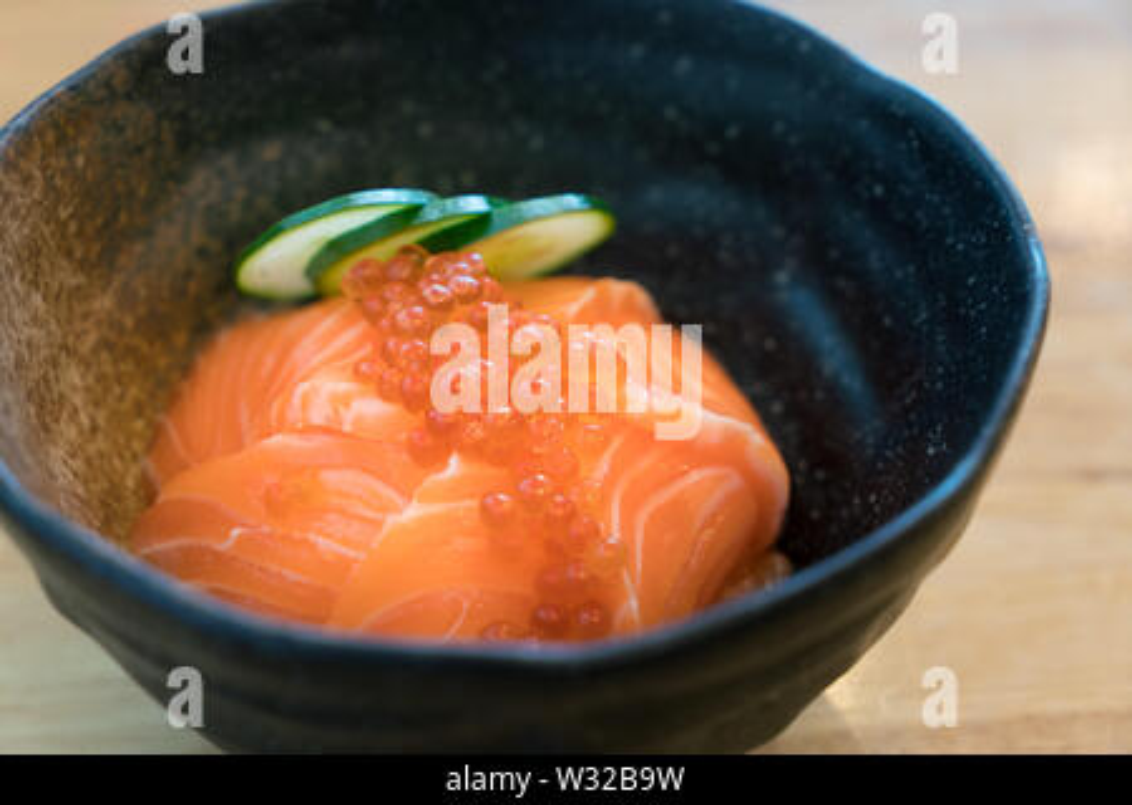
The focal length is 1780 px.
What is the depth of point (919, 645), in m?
0.307
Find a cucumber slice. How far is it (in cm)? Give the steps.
Location: (313, 235)
Endpoints: (237, 283), (426, 192)
Span in the image = √((426 - 237)² + (283 - 192)²) = 210 px
Real span ≈ 3.6 cm
Depth = focal length × real span / span in the image = 1780 × 3.6 / 210 = 30.5 cm
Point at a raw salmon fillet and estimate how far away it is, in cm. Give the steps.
Location: (454, 486)
Endpoints: (152, 456), (786, 501)
Span in the image = √((786 - 152)² + (501 - 456)²) = 636 px
Real span ≈ 10.0 cm
Depth = focal length × real span / span in the image = 1780 × 10.0 / 636 = 28.0 cm
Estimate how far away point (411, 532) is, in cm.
27.0
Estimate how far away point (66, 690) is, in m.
0.294
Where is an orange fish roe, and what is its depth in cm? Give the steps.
Location: (494, 433)
Endpoints: (393, 257), (604, 635)
Span in the image = √((604 - 393)² + (635 - 257)²) = 433 px
Real span ≈ 6.7 cm
Depth = focal length × real span / span in the image = 1780 × 6.7 / 433 = 27.5 cm
